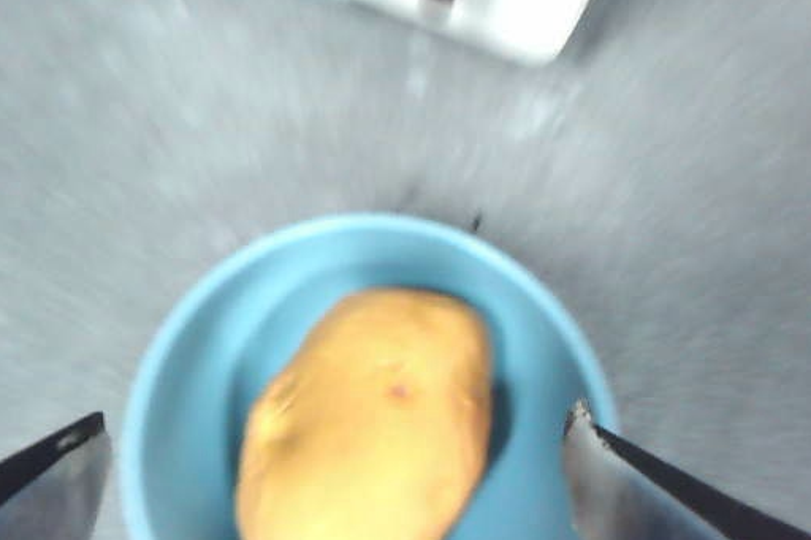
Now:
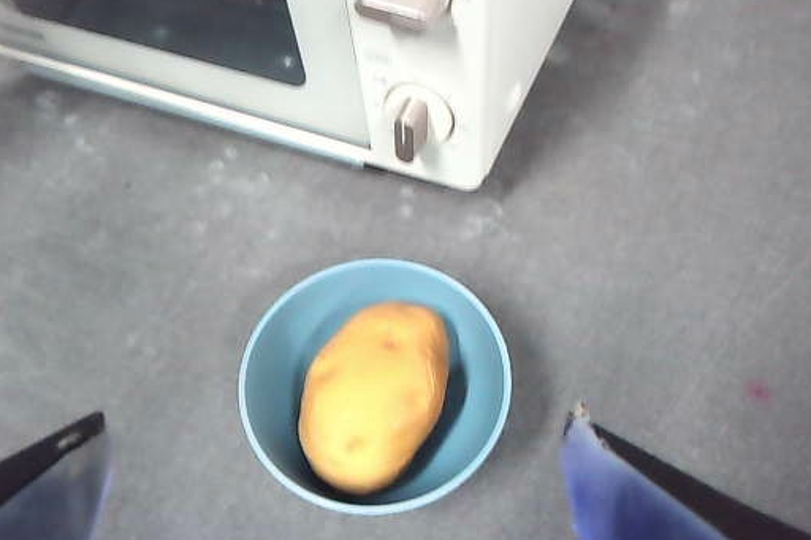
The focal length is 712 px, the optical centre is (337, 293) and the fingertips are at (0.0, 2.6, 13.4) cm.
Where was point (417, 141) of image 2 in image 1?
out of view
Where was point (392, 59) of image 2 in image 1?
out of view
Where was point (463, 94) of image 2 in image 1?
out of view
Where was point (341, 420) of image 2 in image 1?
[311, 532]
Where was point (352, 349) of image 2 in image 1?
[332, 395]
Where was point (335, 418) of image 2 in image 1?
[299, 528]
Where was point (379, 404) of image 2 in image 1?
[379, 509]
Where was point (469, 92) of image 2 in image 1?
out of view
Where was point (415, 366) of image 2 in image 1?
[443, 435]
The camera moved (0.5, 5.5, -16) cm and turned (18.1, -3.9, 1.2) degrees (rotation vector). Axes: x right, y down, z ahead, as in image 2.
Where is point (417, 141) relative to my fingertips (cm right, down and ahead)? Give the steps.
Match in image 1: out of view, so can't triangulate
Depth by eye ≈ 35.0 cm
Right of the camera = (x − centre x) × depth ÷ focal length = (417 − 337) × 35.0 ÷ 712 = 3.9 cm
Down from the camera = (y − centre y) × depth ÷ focal length = (141 − 293) × 35.0 ÷ 712 = -7.5 cm
Offset = (right, down, depth) − fingertips = (3.9, -7.5, 35.0) − (0.0, 2.6, 13.4) = (3.9, -10.1, 21.6) cm
Between the fingers? no
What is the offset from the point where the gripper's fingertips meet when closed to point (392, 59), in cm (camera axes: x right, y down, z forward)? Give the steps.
Match in image 1: out of view, so can't triangulate
Depth by eye ≈ 32.8 cm
Right of the camera = (x − centre x) × depth ÷ focal length = (392 − 337) × 32.8 ÷ 712 = 2.5 cm
Down from the camera = (y − centre y) × depth ÷ focal length = (59 − 293) × 32.8 ÷ 712 = -10.8 cm
Offset = (right, down, depth) − fingertips = (2.5, -10.8, 32.8) − (0.0, 2.6, 13.4) = (2.5, -13.4, 19.4) cm
Between the fingers? no
